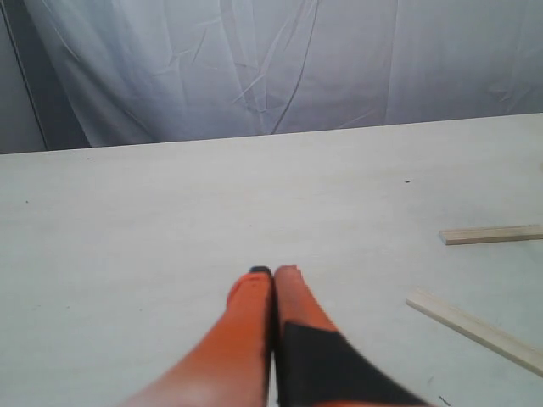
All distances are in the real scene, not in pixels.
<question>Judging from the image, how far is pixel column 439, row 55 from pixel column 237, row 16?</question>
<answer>Close to 38.4cm.</answer>
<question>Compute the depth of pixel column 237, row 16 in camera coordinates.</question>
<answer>Pixel column 237, row 16 sits about 72.1cm away.</answer>
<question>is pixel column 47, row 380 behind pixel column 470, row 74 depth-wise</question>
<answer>no</answer>
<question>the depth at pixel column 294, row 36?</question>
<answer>Pixel column 294, row 36 sits about 74.5cm away.</answer>
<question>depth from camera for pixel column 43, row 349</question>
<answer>Maybe 32.8cm.</answer>
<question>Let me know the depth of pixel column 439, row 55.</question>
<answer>Maybe 79.3cm.</answer>
